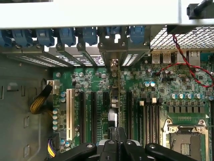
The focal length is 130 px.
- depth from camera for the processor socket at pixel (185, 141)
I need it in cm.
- 22.2cm.
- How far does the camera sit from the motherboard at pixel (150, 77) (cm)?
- 23.0cm.
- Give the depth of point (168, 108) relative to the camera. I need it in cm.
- 22.4cm.
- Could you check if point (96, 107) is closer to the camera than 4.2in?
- No.
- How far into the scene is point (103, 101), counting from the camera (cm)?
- 22.8cm.
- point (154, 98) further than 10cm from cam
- Yes.
